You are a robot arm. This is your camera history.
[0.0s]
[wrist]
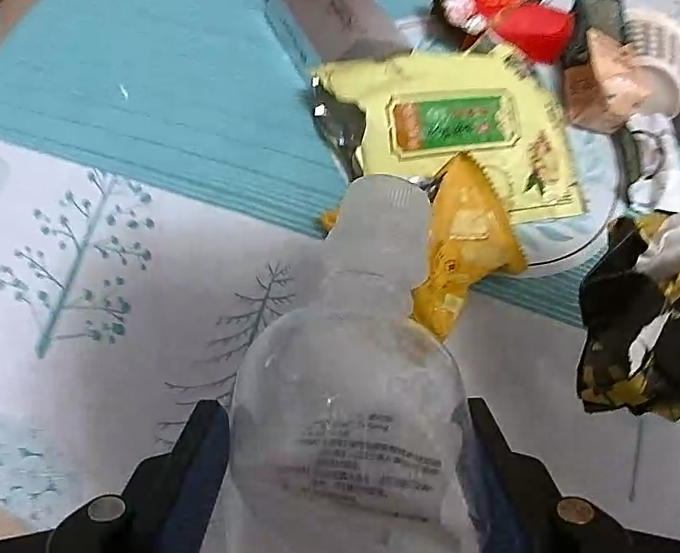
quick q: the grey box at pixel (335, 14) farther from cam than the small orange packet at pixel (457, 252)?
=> Yes
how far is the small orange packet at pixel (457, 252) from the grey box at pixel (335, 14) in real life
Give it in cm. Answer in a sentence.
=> My estimate is 17.4 cm.
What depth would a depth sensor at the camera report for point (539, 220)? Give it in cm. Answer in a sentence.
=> That's 27.6 cm.
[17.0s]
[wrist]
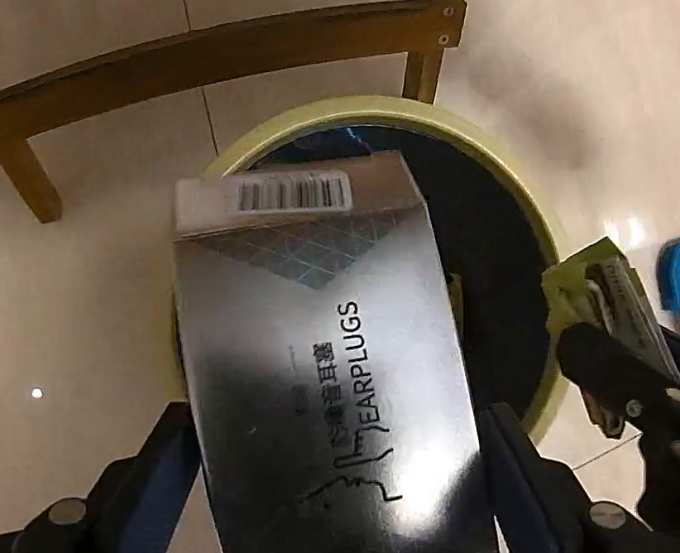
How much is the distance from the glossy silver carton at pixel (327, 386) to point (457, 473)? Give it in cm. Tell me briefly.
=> Best guess: 3.2 cm.
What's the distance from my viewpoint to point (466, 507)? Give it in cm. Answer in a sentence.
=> It's roughly 9.4 cm from the lens.
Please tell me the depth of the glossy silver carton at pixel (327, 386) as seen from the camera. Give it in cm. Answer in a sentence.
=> I'd estimate 9.9 cm.
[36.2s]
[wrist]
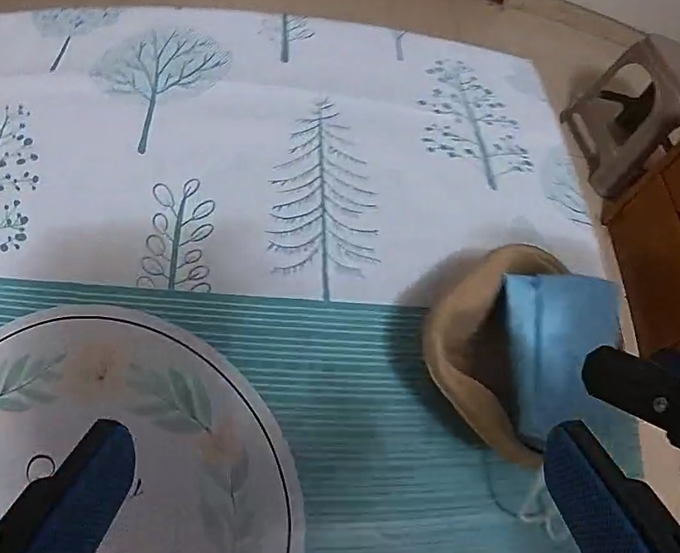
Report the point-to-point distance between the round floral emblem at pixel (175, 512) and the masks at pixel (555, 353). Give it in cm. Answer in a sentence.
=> They're about 18.5 cm apart.
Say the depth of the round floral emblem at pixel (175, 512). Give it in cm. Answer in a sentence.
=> The round floral emblem at pixel (175, 512) sits about 20.3 cm away.
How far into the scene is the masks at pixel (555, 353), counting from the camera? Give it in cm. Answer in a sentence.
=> That's 21.5 cm.
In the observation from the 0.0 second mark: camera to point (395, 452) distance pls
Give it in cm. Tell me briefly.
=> Approximately 9.0 cm.
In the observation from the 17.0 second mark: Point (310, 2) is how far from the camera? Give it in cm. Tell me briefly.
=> 51.3 cm from the camera.
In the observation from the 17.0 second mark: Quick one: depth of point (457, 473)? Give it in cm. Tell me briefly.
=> Maybe 9.6 cm.
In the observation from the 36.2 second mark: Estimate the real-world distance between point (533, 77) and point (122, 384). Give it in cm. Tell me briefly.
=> About 39.6 cm, straight-line.
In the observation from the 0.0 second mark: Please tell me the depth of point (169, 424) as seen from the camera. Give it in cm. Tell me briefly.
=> 21.4 cm, roughly.
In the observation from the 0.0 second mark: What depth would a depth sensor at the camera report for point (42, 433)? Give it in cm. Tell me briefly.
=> Depth: 20.4 cm.
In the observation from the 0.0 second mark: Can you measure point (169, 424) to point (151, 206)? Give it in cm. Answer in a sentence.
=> The distance is about 11.3 cm.
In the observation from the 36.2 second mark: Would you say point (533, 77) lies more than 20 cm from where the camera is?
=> Yes
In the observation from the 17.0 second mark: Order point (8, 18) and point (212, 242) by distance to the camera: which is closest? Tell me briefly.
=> Should be point (212, 242).
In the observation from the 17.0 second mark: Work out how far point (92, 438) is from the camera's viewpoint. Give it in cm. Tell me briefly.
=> About 45.4 cm from the camera.
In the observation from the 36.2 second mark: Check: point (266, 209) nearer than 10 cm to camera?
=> No
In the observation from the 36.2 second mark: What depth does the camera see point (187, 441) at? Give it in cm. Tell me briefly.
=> Looks like 21.8 cm.
